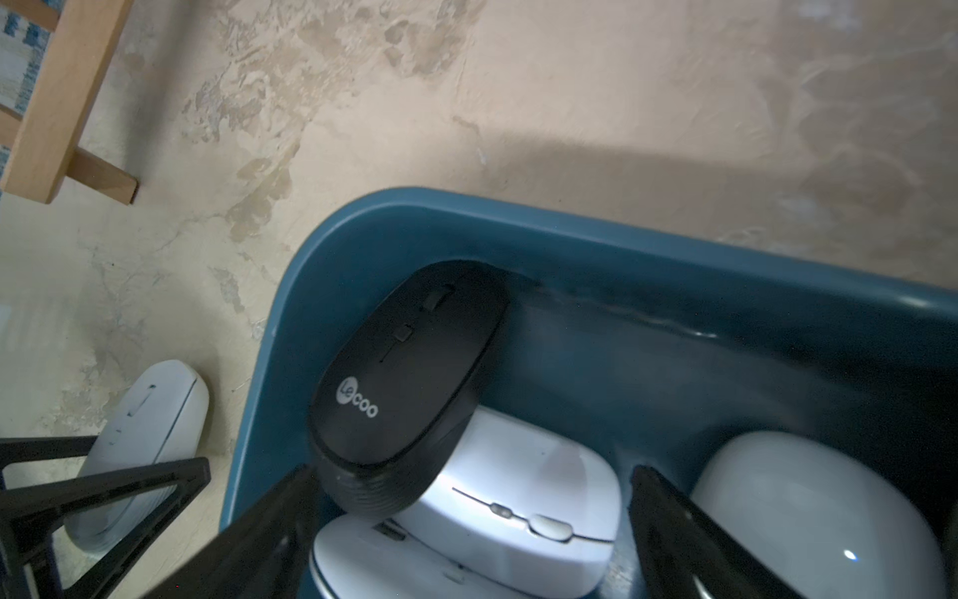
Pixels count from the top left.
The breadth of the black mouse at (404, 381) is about 0.055 meters.
